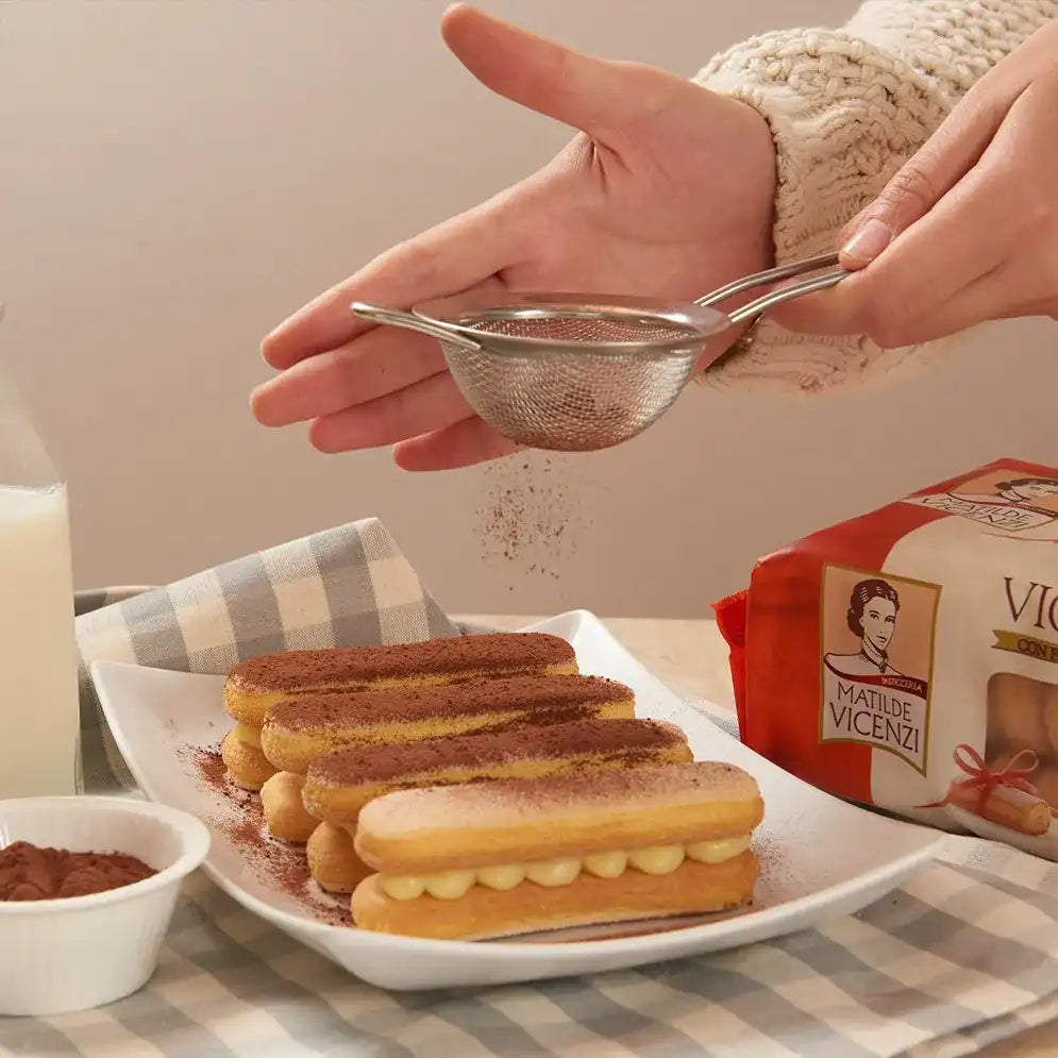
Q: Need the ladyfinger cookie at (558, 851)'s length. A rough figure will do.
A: 103 mm.
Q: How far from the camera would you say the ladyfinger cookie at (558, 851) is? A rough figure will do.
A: 617 mm.
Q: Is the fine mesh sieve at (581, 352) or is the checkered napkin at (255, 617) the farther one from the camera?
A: The checkered napkin.
